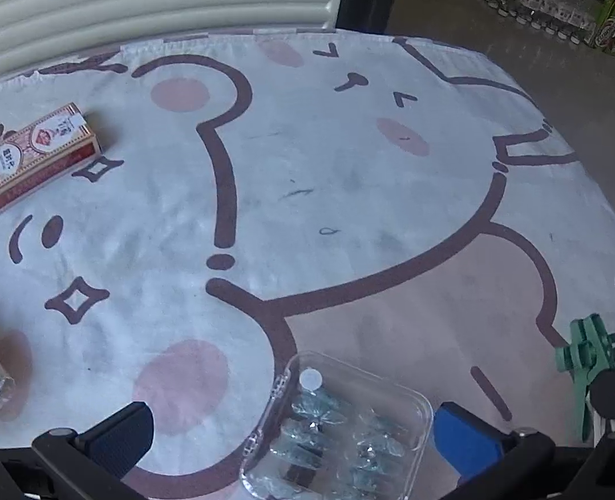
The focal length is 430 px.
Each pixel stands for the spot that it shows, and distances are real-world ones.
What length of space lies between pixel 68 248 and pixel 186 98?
5.92 inches

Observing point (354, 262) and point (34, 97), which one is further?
point (34, 97)

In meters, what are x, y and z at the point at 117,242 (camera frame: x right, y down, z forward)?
(-0.108, -0.007, 0.226)

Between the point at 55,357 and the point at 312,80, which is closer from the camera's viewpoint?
the point at 55,357

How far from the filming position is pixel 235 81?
0.32m

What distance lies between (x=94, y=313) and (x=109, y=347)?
2.2cm

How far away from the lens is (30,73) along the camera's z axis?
0.31 metres

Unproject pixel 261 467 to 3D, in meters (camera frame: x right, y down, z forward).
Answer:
(-0.020, 0.094, 0.168)

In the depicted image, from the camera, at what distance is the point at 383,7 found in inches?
15.64

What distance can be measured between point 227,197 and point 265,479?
16.0cm

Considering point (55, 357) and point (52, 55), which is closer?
point (55, 357)

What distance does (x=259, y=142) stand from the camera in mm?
286

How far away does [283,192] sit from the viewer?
261 mm

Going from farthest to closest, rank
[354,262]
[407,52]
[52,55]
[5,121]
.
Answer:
[407,52]
[52,55]
[5,121]
[354,262]

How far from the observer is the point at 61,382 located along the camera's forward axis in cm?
17.6

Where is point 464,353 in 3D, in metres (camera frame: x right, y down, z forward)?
(0.084, 0.053, 0.213)

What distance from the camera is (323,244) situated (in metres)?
0.24

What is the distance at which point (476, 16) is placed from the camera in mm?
1004

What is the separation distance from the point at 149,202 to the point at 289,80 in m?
0.16

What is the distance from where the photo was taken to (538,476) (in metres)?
0.07

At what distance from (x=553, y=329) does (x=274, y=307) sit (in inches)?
6.73

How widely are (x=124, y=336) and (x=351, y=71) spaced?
0.29m

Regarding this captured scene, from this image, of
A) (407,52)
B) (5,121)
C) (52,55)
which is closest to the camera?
(5,121)
